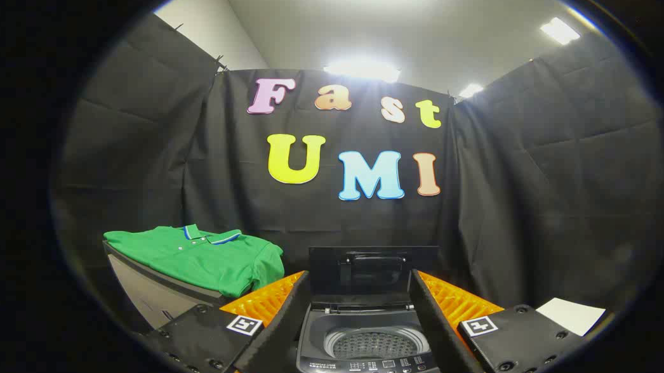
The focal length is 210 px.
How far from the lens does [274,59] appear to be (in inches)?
93.78

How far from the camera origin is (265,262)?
0.382m

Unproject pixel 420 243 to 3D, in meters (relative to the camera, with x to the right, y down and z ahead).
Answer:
(0.484, 0.365, 1.041)

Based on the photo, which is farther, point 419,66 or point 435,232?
point 419,66

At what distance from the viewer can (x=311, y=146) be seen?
3.690 feet

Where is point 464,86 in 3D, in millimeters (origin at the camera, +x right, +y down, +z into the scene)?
(1968, -1847, 2402)

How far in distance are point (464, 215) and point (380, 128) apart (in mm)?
762

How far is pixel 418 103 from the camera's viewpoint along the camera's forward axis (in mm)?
1293

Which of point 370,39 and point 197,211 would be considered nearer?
point 197,211

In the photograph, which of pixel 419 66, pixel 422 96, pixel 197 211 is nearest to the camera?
pixel 197 211

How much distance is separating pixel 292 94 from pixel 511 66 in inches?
112.90

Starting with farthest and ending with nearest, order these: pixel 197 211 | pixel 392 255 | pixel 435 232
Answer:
1. pixel 435 232
2. pixel 197 211
3. pixel 392 255

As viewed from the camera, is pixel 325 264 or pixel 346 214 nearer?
pixel 325 264

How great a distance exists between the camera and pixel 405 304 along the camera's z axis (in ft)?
1.476

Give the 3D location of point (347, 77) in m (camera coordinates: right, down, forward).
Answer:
(0.075, -0.875, 1.272)

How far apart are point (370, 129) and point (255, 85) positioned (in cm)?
81.8

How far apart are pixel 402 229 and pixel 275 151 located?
841 millimetres

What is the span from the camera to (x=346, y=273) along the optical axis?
47.9 cm

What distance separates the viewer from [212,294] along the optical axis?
21.8cm

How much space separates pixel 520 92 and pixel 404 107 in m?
0.797

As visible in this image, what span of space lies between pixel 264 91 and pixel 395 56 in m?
2.031

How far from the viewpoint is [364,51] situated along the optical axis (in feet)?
7.000

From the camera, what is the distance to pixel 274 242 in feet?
3.296
